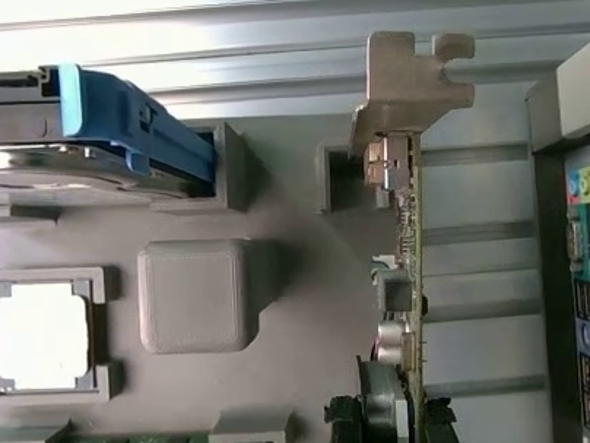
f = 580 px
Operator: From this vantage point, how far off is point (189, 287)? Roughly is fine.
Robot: 15 centimetres
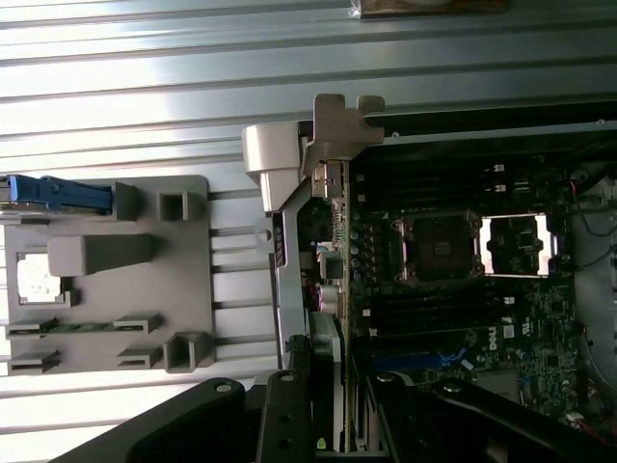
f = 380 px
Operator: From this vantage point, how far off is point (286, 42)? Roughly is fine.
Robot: 41 centimetres
